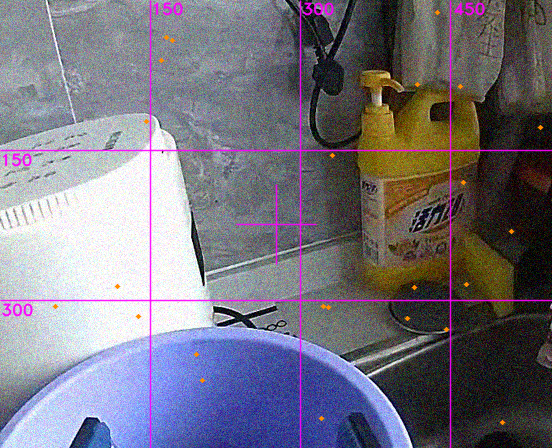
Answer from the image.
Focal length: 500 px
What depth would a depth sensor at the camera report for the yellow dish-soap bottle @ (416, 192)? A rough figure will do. roughly 504 mm
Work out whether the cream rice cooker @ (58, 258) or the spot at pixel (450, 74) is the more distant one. the spot at pixel (450, 74)
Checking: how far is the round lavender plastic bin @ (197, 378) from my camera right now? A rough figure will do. roughly 266 mm
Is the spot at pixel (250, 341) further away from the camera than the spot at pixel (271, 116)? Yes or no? no
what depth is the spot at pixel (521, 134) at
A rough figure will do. roughly 568 mm
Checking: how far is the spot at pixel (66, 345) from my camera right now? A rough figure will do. roughly 253 mm
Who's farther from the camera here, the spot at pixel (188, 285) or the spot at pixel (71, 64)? the spot at pixel (71, 64)
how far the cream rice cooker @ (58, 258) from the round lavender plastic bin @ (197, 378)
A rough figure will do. roughly 102 mm
